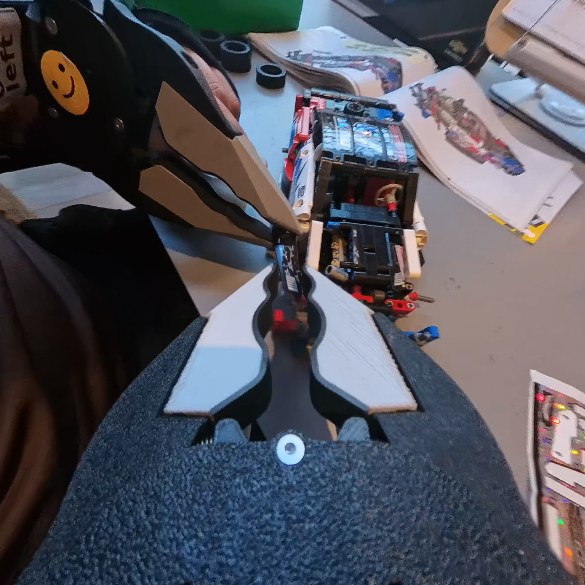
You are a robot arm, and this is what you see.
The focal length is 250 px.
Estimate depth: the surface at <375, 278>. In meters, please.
About 0.158 m.
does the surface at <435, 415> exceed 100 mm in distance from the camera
no
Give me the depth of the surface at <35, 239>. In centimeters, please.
Depth: 26.6 cm.
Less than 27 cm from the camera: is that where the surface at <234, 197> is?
yes
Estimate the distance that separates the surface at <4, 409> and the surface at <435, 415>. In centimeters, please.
I'd say 21.4 cm.
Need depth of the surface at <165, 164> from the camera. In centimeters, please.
Estimated at 14.5 cm.
